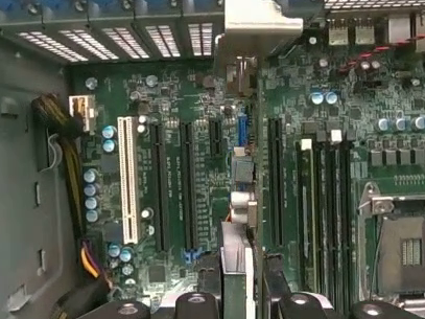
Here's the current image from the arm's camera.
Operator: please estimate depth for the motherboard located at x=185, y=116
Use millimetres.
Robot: Roughly 287 millimetres.
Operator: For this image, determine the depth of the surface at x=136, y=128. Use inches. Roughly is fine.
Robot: About 11 inches.
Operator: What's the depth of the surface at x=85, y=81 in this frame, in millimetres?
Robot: Somewhere near 285 millimetres.
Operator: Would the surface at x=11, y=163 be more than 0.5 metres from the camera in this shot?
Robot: Nope.
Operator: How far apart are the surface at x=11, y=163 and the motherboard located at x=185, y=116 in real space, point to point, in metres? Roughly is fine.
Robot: They're about 0.12 metres apart.
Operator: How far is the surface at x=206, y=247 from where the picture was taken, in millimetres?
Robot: I'd say 292 millimetres.
